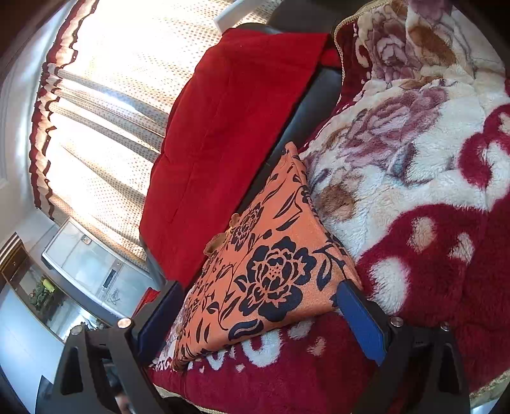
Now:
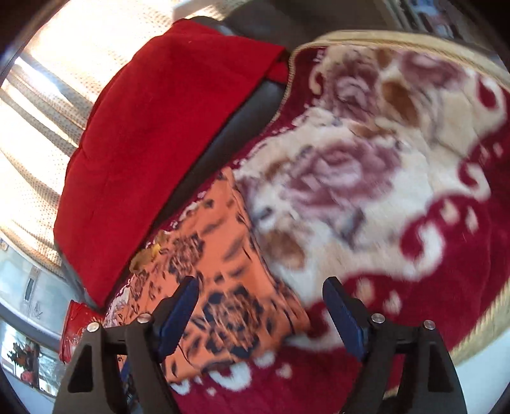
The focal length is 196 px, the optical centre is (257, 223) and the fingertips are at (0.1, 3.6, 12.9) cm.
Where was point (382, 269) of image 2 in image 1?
[443, 201]
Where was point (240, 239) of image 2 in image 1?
[293, 195]
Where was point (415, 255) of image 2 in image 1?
[480, 177]
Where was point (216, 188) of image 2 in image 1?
[281, 162]
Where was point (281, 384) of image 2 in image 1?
[308, 362]
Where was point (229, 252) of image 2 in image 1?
[282, 208]
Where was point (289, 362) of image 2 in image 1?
[324, 334]
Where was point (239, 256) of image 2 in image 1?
[290, 210]
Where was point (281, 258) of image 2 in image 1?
[333, 211]
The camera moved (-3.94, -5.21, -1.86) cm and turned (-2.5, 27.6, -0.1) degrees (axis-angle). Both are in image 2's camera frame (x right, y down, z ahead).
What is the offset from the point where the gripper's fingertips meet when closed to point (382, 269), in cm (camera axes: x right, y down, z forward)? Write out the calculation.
Match in image 1: (443, 201)
Lens distortion: too large to triangulate
Depth ≈ 12.7 cm
Right of the camera ≈ 9.7 cm
Down from the camera ≈ 3.6 cm
Offset = (right, down, depth) − fingertips = (9.7, 3.6, 12.7) − (0.1, 3.6, 12.9) = (9.6, 0.0, -0.2) cm
Between the fingers? no
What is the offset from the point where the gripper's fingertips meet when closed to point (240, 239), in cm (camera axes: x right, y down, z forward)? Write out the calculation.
Match in image 1: (293, 195)
Lens distortion: small
Without the rotation = (293, 195) rotated by (2.5, -27.6, 0.1) degrees = (196, 185)
Parallax in y = 185 − 239 = -54 px
Pixels from centre = 185 − 223 = -38 px
Depth = (focal length × move down − pixels from centre × move ahead) ÷ parallax = (196 × (-5.21) − (-38) × (-1.86)) ÷ (-54) = (-1021.16 − 70.68) ÷ (-54) = -1091.84 ÷ (-54) = 20.2 cm
Right of the camera = (x − centre x) × depth ÷ focal length = (240 − 257) × 20.2 ÷ 196 = -1.8 cm
Down from the camera = (y − centre y) × depth ÷ focal length = (239 − 223) × 20.2 ÷ 196 = 1.6 cm
Offset = (right, down, depth) − fingertips = (-1.8, 1.6, 20.2) − (0.1, 3.6, 12.9) = (-1.9, -2.0, 7.3) cm
Between the fingers? no
